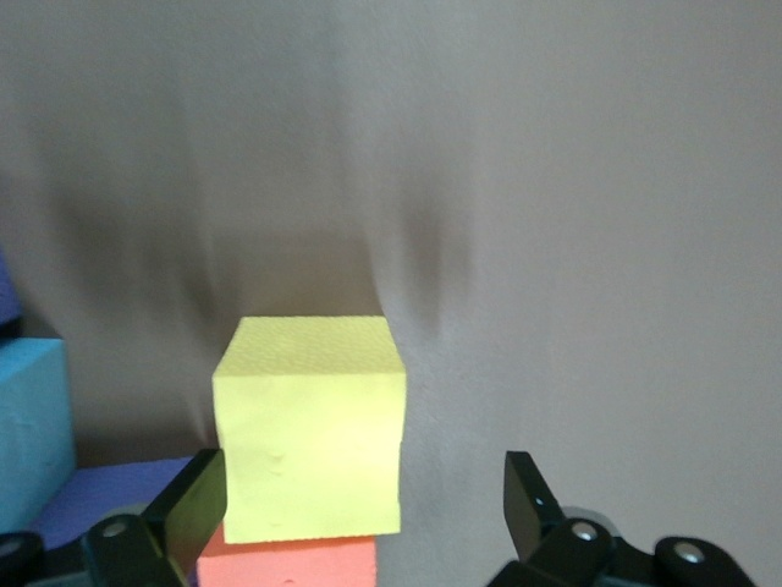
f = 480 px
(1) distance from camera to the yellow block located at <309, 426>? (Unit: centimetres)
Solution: 14.7 cm
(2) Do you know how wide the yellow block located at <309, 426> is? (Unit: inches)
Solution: 2.3 in
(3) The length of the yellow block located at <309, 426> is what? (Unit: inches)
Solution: 3.2 in
